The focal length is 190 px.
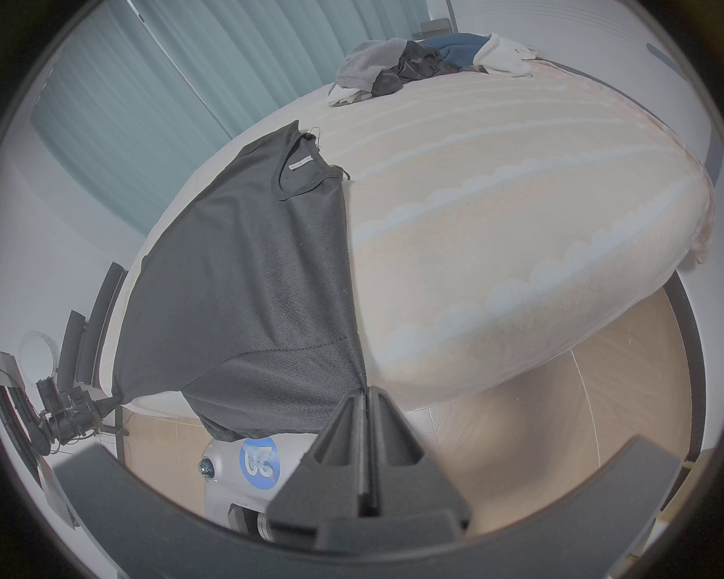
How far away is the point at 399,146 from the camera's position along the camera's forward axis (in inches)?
6.67

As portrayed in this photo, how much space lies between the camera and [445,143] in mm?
149

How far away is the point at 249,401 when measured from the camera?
11.0cm

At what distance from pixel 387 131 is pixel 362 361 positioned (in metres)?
0.250

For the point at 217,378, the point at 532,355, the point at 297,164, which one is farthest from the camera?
the point at 297,164

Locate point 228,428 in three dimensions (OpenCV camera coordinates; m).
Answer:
(-0.119, 0.124, 0.129)

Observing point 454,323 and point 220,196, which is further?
point 220,196

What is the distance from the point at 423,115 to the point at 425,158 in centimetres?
12.2

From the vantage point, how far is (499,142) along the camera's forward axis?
129 mm

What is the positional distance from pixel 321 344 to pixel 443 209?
11.1cm

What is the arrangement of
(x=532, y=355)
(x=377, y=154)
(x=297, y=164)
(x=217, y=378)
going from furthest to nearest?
(x=297, y=164), (x=377, y=154), (x=217, y=378), (x=532, y=355)

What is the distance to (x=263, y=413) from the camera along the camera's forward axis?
0.109 metres

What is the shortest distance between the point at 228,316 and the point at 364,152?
0.679 feet

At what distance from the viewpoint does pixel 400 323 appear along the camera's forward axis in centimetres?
9.7

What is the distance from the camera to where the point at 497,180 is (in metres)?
0.110

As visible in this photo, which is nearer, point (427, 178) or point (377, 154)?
point (427, 178)

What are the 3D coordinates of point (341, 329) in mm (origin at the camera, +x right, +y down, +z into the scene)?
(-11, 21, 101)

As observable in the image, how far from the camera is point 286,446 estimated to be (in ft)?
0.748

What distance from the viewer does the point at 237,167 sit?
0.892ft

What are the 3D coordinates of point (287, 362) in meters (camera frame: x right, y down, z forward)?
(-0.043, 0.043, 0.105)

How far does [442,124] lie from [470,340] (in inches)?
9.00

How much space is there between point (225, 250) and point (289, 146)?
0.637ft

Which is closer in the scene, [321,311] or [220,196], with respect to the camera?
[321,311]
